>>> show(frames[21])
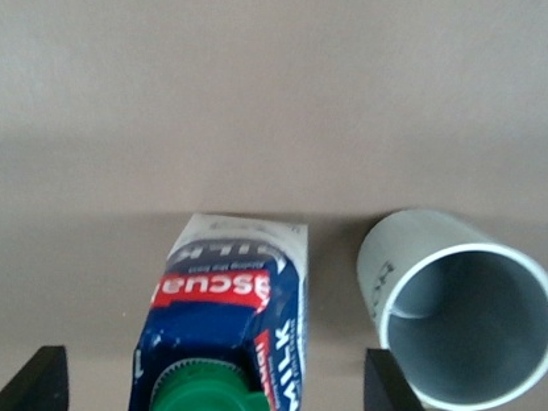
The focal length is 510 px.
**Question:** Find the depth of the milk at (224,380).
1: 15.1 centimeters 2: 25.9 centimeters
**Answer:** 1

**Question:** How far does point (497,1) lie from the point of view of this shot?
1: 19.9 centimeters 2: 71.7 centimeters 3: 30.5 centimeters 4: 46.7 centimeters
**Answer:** 3

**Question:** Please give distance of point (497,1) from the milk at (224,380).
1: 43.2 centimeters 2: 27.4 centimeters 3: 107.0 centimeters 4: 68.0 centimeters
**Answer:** 2

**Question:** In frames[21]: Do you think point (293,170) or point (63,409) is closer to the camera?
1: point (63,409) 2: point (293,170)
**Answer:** 1

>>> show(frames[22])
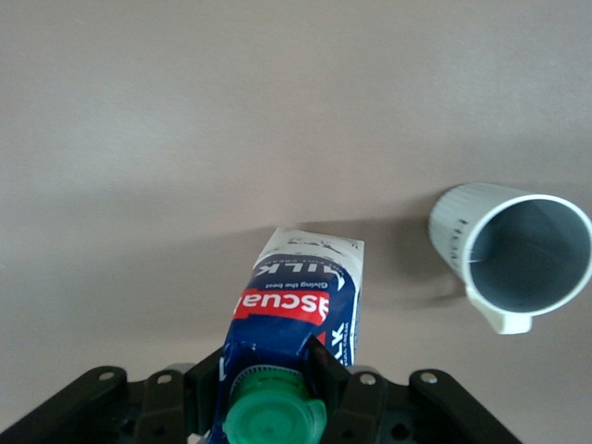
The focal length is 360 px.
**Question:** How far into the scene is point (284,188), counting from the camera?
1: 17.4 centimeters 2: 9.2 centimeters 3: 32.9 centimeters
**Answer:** 3

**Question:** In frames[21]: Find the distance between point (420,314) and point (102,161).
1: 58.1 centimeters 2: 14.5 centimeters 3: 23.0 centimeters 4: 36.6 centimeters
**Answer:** 3

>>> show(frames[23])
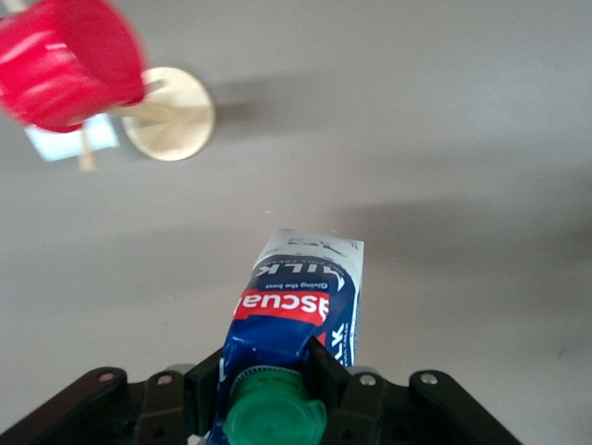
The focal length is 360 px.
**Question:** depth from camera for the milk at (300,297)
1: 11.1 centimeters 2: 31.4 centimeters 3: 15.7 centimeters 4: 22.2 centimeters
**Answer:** 3

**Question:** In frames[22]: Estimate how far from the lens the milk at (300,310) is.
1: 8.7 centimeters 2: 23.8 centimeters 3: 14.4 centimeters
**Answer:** 3

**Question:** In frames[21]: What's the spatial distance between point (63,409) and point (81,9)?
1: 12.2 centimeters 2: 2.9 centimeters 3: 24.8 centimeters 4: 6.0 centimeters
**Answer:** 3

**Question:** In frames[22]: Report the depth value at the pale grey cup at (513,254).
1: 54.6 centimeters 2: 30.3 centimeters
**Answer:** 2

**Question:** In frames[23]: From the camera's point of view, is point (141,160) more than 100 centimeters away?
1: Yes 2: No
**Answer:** 2

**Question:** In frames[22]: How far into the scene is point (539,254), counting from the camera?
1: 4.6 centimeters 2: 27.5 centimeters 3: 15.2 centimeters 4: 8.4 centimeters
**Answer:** 2

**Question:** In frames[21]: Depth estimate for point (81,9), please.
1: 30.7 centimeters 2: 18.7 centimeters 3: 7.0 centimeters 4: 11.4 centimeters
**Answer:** 1

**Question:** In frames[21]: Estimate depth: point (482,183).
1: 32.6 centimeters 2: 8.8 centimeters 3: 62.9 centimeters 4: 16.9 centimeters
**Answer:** 1

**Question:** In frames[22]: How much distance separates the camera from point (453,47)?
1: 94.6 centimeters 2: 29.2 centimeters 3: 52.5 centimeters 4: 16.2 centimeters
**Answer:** 2

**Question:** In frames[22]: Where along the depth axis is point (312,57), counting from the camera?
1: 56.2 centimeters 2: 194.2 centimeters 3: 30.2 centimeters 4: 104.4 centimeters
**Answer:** 3

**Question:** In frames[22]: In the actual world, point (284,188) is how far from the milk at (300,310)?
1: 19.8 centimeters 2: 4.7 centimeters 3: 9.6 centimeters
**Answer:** 1

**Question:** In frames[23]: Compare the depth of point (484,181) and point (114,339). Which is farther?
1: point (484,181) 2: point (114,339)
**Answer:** 2

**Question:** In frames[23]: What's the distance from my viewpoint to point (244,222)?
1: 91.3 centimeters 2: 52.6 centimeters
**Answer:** 2

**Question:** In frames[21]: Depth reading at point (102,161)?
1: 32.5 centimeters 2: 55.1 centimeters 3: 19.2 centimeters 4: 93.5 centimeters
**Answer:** 1

